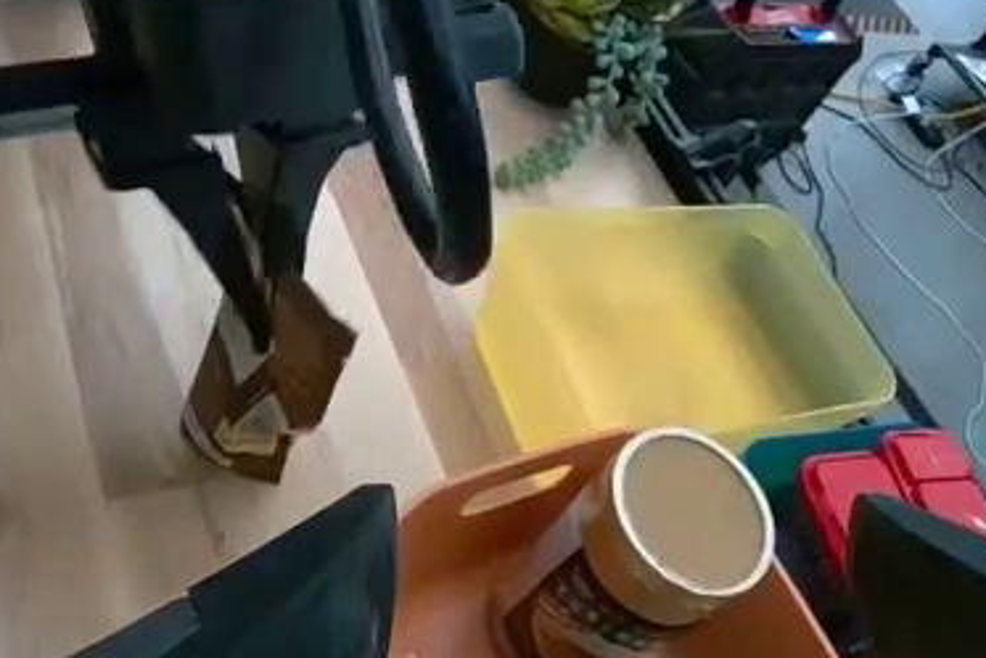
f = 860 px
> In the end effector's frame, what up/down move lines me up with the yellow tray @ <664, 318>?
Move the gripper 8.5cm down.
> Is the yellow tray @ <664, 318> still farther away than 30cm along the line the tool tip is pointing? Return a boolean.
true
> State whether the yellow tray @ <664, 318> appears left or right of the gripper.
It's right for the yellow tray @ <664, 318>.
